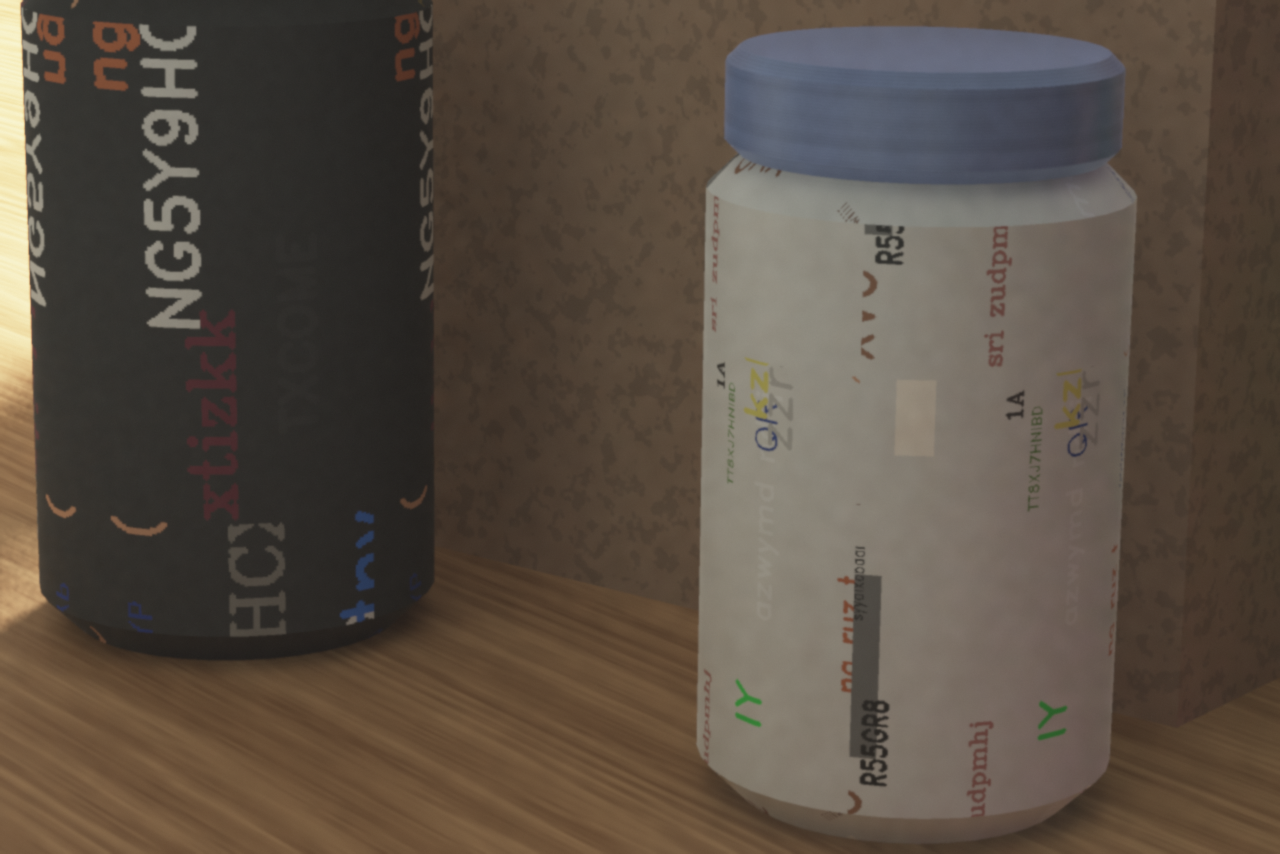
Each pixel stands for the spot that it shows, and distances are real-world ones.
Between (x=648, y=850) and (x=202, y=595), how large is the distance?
0.11 metres

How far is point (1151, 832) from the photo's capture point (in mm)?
464

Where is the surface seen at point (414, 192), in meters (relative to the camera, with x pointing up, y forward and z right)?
(0.038, 0.533, -0.037)

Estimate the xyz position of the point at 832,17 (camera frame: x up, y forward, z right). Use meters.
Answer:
(0.066, 0.526, 0.031)

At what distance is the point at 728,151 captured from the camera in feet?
1.79

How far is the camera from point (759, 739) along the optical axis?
458 millimetres

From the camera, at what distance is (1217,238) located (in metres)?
0.49

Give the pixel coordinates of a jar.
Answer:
[914,428]

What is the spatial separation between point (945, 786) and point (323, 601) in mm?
127

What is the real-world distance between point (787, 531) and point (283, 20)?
12.4cm

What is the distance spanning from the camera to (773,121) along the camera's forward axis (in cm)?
44.1

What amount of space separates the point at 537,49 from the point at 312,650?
0.370 ft

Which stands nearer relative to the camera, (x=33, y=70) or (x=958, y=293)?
(x=958, y=293)

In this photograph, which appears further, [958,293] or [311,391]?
[311,391]

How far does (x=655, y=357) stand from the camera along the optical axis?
1.845 feet

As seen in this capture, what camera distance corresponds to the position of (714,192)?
454 millimetres

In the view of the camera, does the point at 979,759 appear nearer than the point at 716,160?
Yes

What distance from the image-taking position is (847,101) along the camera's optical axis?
1.419ft
